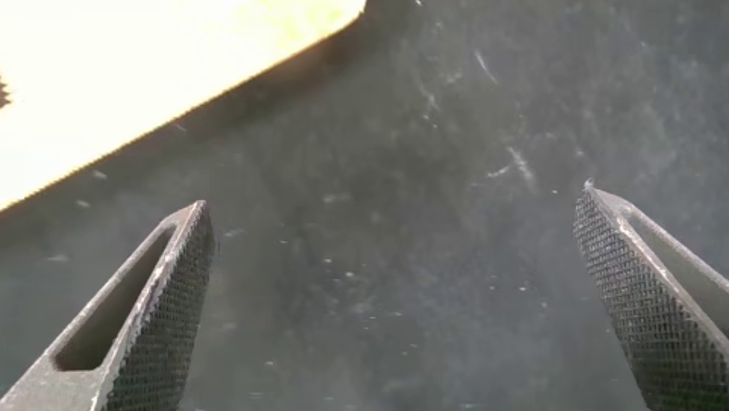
Q: How far are the surface at <234, 20> and the surface at <340, 140> from each other?
A: roughly 8.7 cm
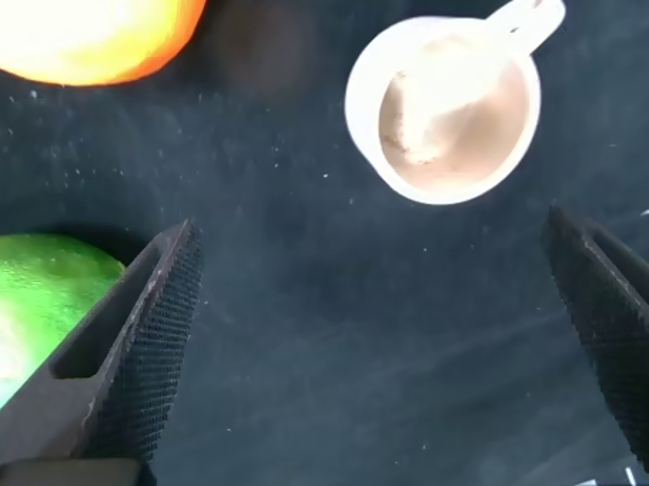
Q: How far are the surface at <3, 20> and the surface at <504, 128> from each other?
A: roughly 13.1 cm
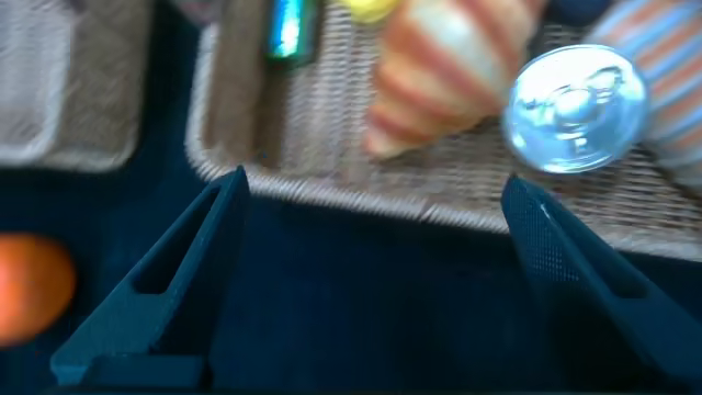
Q: How far are the surface at <471, 257> and the surface at <375, 188> from each other?
A: roughly 8.0 cm
